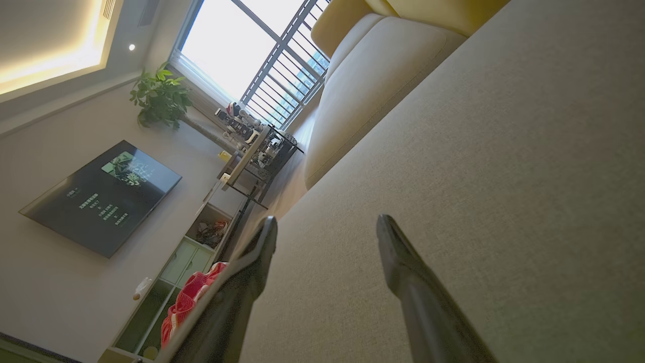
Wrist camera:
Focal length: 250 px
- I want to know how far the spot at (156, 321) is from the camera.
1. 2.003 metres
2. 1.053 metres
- 1. 2.003 metres
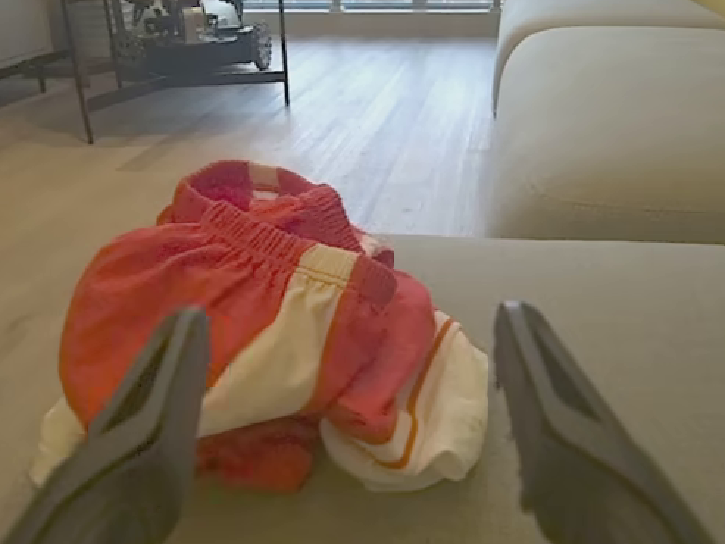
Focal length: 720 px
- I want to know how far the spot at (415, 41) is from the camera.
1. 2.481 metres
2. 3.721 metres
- 2. 3.721 metres
